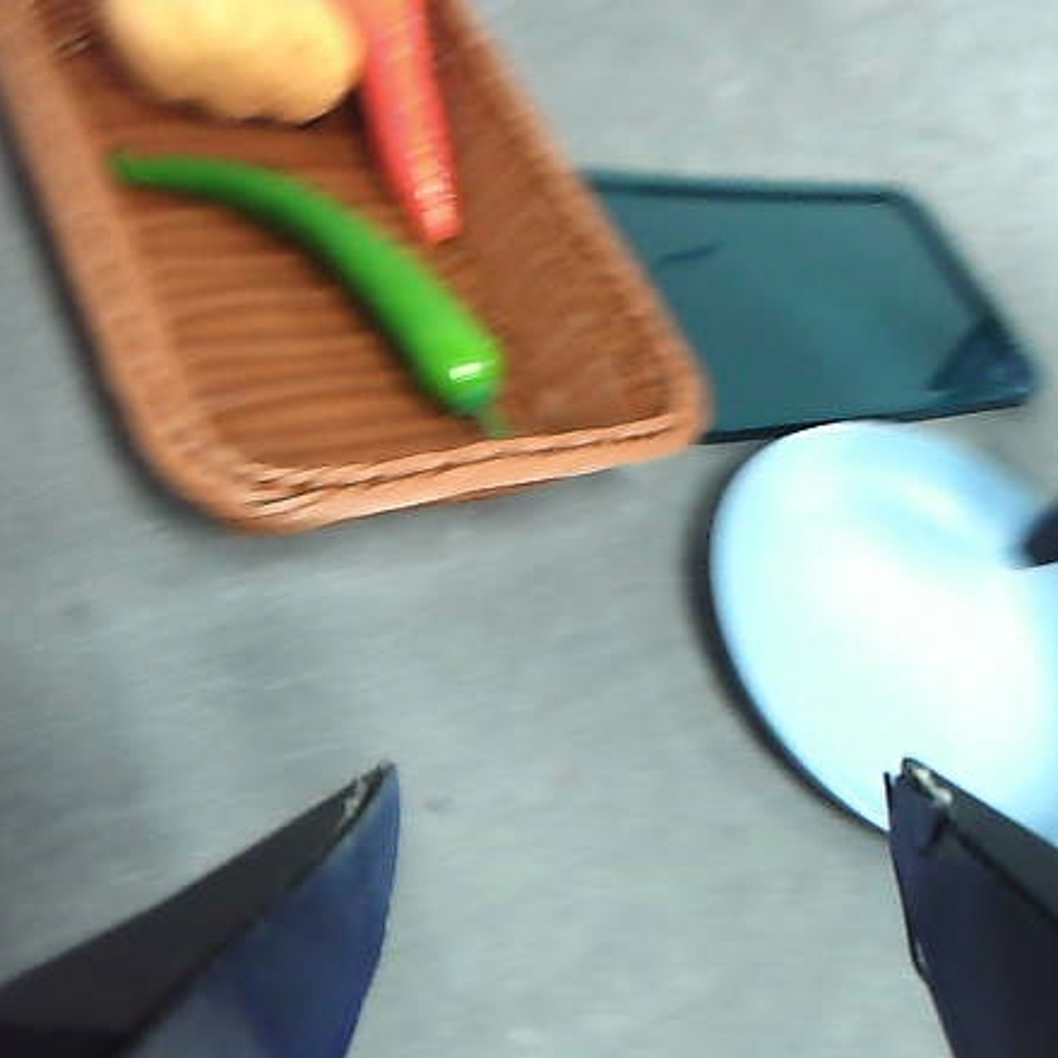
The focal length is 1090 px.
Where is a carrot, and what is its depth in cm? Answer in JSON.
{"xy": [417, 135], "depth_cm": 44.7}
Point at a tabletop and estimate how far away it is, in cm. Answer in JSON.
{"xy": [532, 794], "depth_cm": 36.1}
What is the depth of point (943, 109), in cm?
76.8
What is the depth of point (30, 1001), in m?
0.079
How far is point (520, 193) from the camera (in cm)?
44.7
